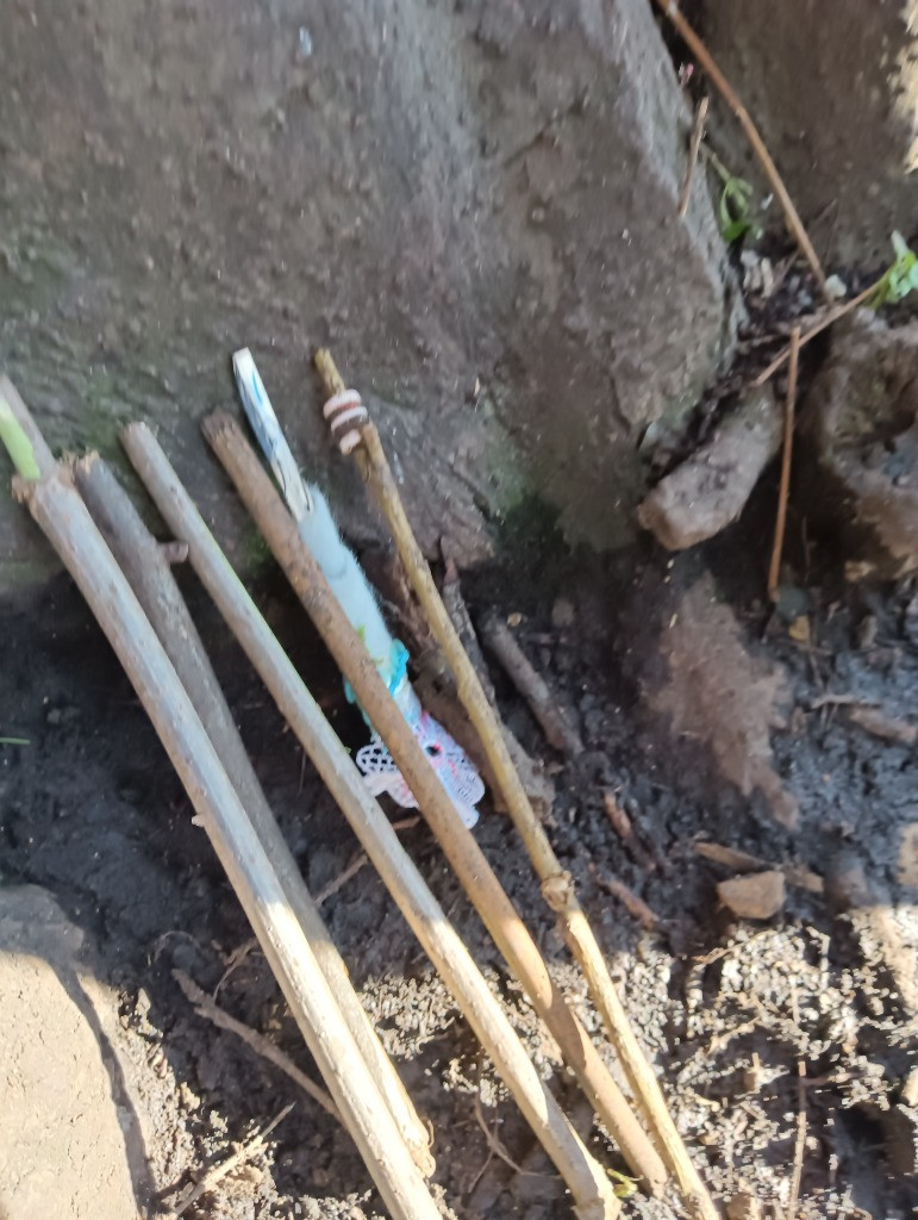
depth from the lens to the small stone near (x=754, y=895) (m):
0.39
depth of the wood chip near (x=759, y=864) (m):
0.39
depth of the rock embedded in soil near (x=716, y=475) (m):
0.37
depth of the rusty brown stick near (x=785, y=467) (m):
0.39
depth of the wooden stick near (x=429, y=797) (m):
0.35
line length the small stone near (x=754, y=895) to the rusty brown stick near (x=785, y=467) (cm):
14
